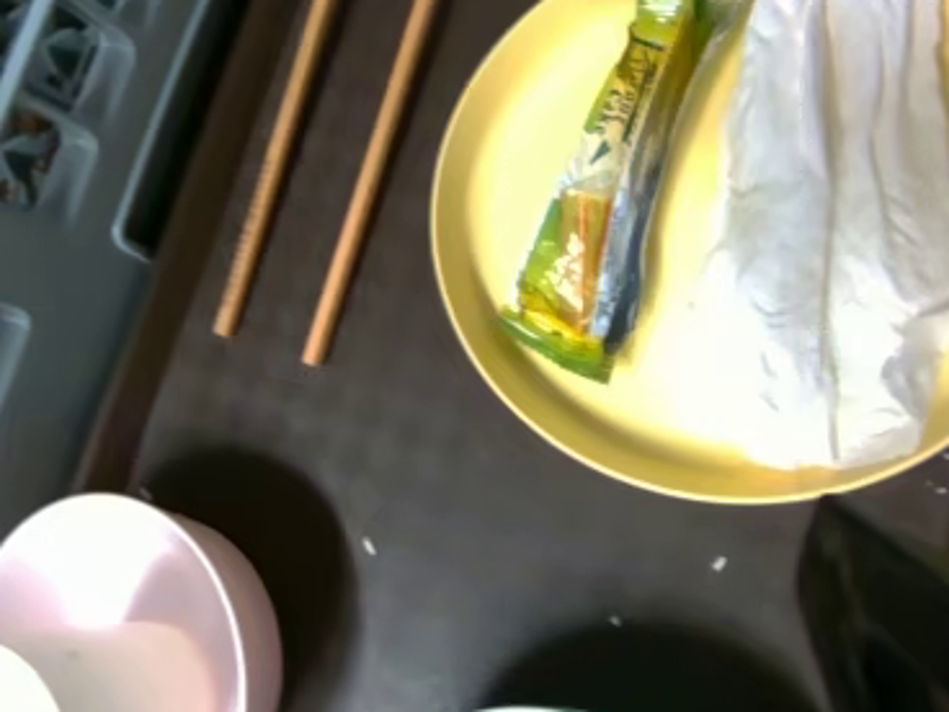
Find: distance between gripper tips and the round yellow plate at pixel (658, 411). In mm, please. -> 192 millimeters
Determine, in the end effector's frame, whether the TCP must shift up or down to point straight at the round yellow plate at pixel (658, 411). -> down
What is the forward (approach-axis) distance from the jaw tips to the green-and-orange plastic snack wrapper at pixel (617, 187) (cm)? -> 19 centimeters
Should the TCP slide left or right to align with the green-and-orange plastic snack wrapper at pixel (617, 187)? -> right
